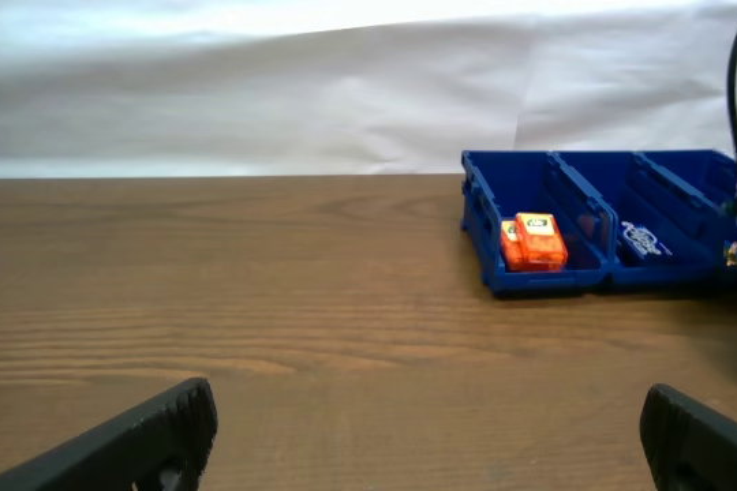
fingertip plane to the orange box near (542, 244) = 281 millimetres.
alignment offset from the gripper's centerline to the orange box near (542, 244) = 89 millimetres to the right / 97 millimetres down.
